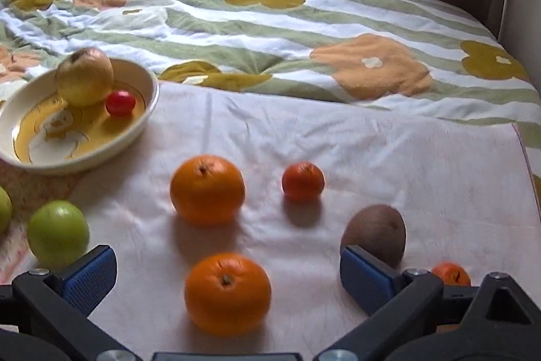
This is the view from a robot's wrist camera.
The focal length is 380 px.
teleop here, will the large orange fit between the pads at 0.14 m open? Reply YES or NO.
YES
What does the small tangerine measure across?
0.037 m
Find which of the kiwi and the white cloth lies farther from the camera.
The white cloth
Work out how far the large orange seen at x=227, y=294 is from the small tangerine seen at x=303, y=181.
0.126 m
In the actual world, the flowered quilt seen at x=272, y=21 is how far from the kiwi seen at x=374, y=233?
0.838 m
